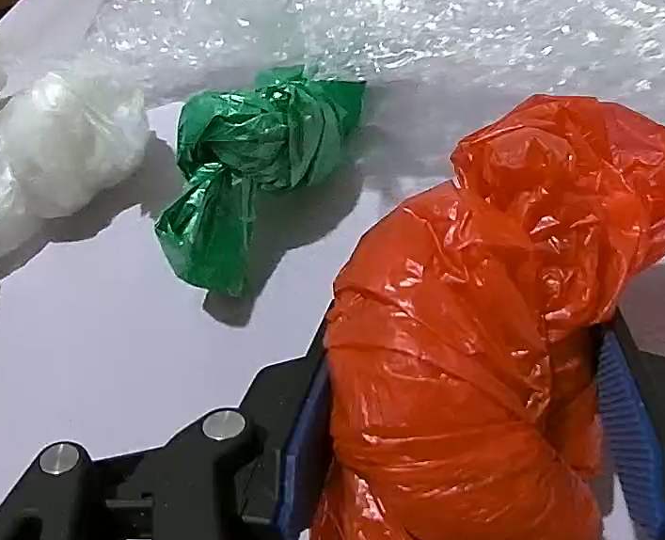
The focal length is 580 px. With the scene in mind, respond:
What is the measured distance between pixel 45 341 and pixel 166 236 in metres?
0.076

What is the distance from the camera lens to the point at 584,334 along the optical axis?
0.312ft

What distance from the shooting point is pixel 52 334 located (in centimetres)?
19.3

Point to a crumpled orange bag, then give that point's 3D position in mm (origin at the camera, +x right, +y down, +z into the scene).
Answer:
(530,213), at (33, -9, 91)

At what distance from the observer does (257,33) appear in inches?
7.84

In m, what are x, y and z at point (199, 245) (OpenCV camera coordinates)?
(-0.038, -0.006, 0.164)

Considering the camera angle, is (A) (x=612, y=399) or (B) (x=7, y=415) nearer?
(A) (x=612, y=399)

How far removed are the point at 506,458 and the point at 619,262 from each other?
0.132 feet

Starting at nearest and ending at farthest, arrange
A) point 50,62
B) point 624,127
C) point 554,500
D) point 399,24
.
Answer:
point 554,500 → point 624,127 → point 399,24 → point 50,62

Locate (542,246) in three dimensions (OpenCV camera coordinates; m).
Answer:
(0.034, -0.003, 0.090)

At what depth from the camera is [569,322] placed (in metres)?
0.089

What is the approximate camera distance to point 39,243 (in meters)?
0.222

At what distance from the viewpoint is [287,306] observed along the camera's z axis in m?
0.176

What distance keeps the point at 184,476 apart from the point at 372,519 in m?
0.028

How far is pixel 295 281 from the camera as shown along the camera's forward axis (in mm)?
181

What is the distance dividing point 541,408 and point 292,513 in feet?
0.131

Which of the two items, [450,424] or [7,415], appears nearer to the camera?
[450,424]

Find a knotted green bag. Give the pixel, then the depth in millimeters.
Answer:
[261, 156], 168 millimeters

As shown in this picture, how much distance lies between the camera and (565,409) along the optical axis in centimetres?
9.8
